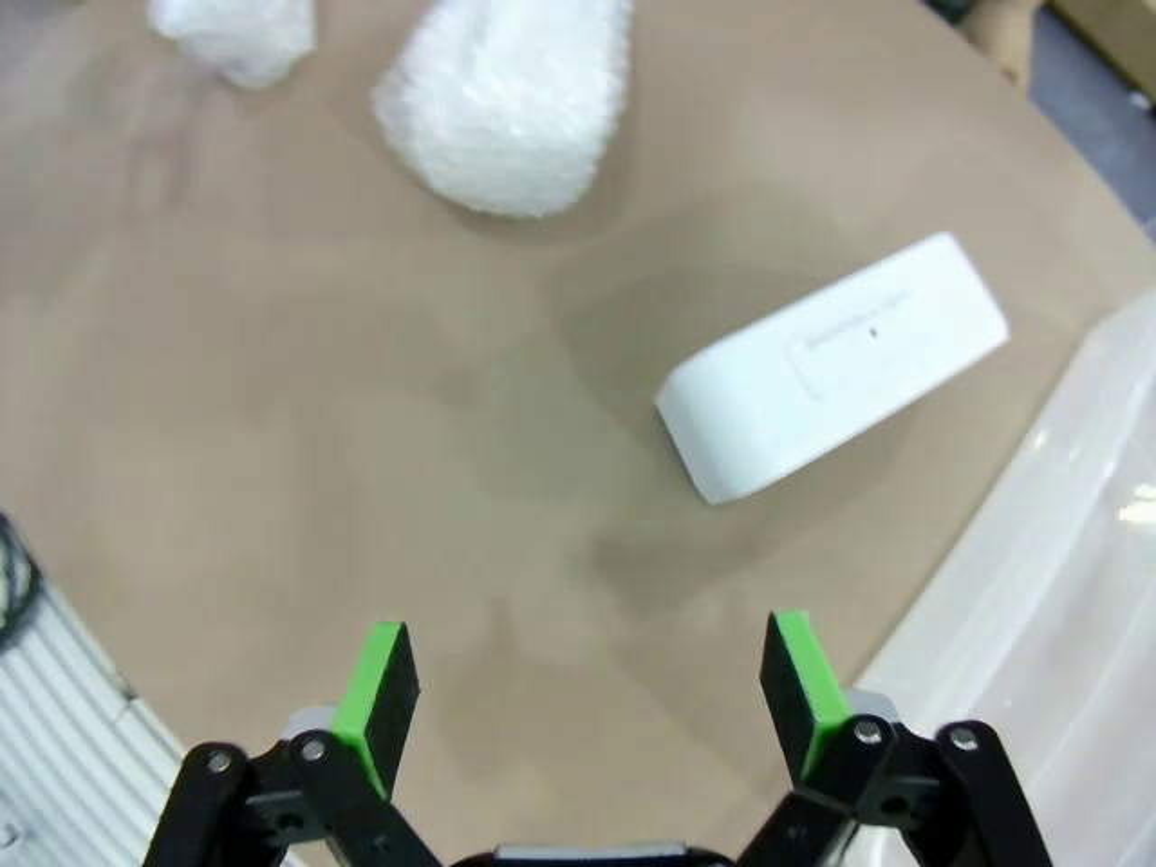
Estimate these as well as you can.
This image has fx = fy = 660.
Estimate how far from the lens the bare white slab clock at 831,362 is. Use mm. I'd say 207 mm.
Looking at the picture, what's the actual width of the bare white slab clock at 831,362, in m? Around 0.048 m, I'd say.
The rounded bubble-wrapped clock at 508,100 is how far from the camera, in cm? The depth is 20.0 cm.
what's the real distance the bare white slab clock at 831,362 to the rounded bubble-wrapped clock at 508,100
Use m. Roughly 0.140 m in a straight line.
